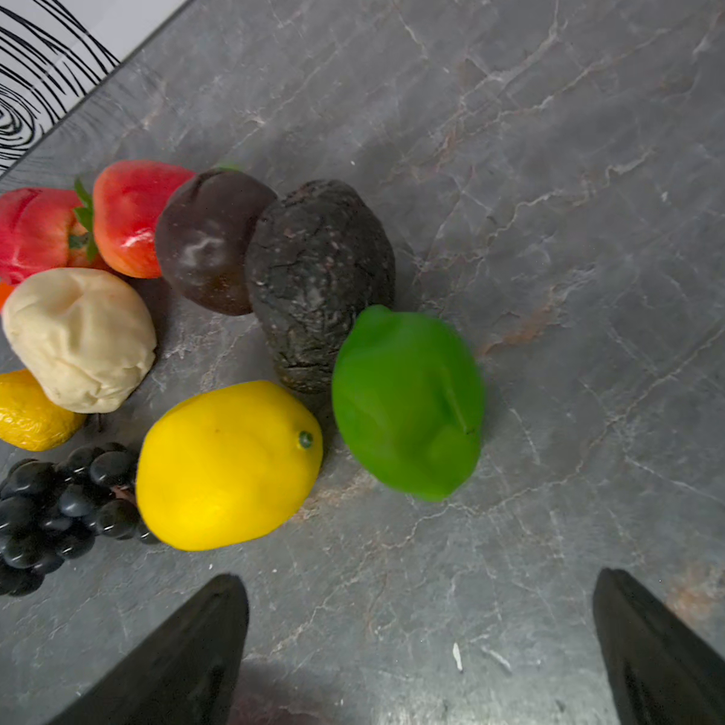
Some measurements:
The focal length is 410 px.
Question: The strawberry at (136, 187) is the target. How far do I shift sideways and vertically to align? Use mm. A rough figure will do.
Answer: Left 152 mm / up 69 mm

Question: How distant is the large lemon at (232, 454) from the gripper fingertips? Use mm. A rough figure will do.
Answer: 93 mm

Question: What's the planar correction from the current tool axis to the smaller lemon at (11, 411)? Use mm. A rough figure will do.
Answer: Left 250 mm / down 48 mm

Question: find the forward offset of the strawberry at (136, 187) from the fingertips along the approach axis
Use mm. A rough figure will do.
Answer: 165 mm

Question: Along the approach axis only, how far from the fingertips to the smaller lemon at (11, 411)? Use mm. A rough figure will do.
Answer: 143 mm

